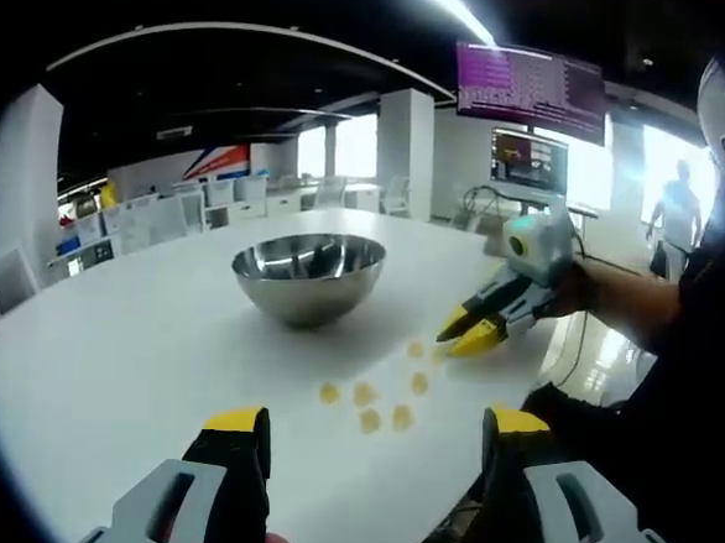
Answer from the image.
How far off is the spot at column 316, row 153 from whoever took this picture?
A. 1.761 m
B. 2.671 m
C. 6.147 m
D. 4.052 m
C

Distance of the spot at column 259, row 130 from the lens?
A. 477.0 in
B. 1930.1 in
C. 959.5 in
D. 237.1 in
D

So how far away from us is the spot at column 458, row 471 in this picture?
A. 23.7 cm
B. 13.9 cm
B

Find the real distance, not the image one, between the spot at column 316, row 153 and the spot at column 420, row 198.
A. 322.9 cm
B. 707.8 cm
A

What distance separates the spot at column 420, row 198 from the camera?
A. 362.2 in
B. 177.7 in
B

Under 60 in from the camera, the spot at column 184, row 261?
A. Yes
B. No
A

